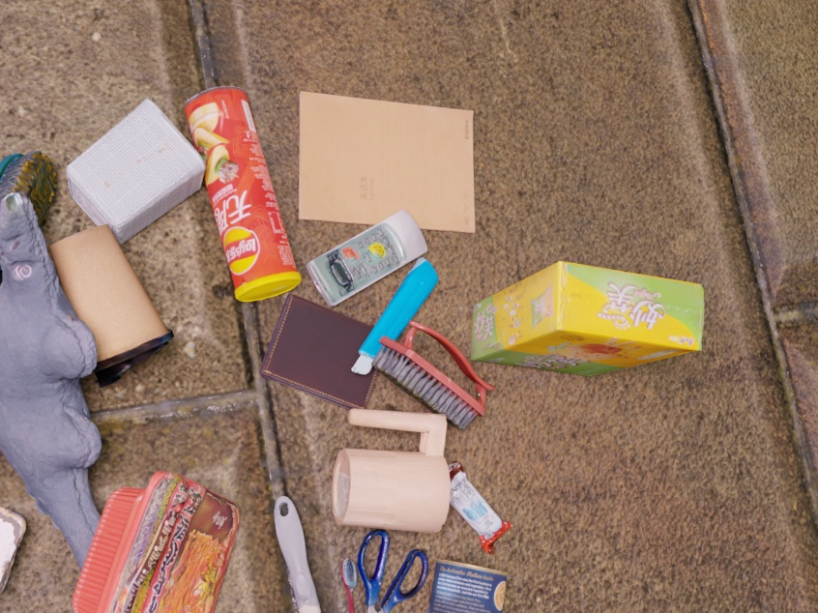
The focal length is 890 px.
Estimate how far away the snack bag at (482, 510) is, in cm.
96.1
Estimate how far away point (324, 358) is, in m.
0.942
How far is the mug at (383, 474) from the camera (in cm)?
91.0
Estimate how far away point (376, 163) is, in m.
1.010
